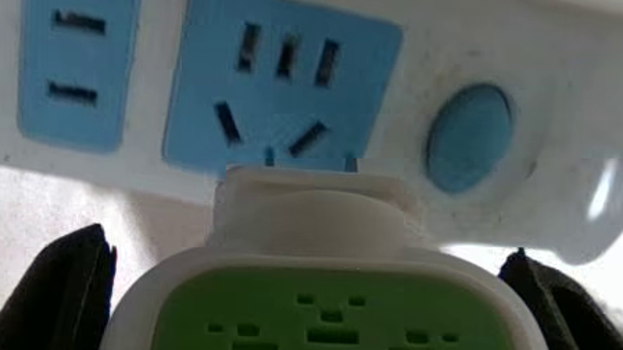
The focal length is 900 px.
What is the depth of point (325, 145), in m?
0.176
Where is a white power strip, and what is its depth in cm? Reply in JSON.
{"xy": [115, 24], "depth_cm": 16.3}
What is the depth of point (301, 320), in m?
0.087
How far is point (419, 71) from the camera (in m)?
0.167
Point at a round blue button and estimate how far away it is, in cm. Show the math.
Location: (466, 138)
Endpoints: (434, 183), (503, 92)
Size in pixels = √((503 − 434)² + (183 − 92)²) = 114 px
Physical size ≈ 2.1 cm
Distance = focal length × physical size / size in pixels = 900 × 2.1 / 114 = 16.6 cm
